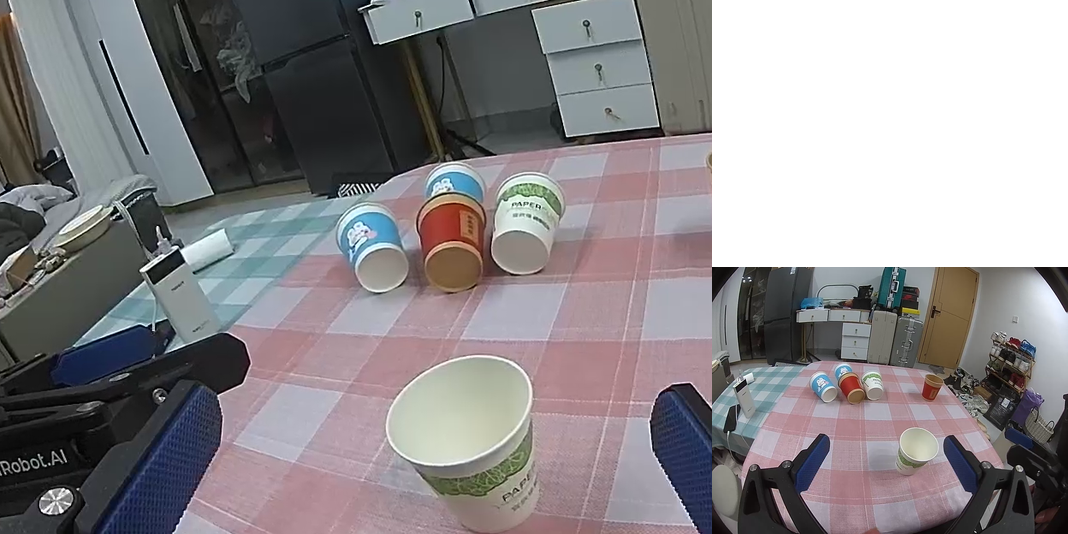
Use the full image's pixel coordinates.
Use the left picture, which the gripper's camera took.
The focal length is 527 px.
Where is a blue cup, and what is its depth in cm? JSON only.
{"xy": [372, 246], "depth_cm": 51.7}
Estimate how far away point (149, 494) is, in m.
0.08
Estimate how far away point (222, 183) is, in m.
3.27
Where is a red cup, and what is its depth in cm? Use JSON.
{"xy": [453, 244], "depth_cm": 48.0}
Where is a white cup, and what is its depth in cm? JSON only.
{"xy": [525, 224], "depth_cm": 46.8}
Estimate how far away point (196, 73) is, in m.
2.90
